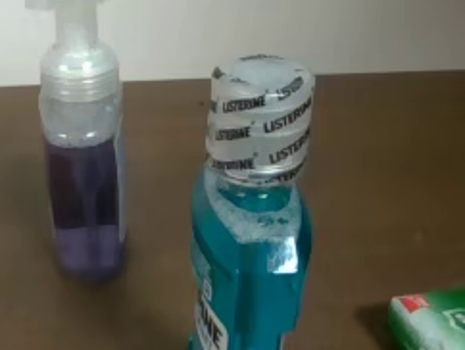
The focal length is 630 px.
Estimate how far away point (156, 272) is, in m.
0.376
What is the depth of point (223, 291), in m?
0.200
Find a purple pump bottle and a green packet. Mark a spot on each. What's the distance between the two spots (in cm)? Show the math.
Purple pump bottle: pixel (83, 95), depth ≈ 31.7 cm
Green packet: pixel (454, 325), depth ≈ 29.3 cm
Offset across the image ≈ 20.9 cm
Depth offset = 31.7 − 29.3 = 2.4 cm
Straight-line distance = √(offset across the image² + depth offset²) = √(20.9² + 2.4²) = 21.0 cm
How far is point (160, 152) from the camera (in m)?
0.505
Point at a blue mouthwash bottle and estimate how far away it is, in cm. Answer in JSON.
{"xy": [248, 212], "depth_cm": 19.0}
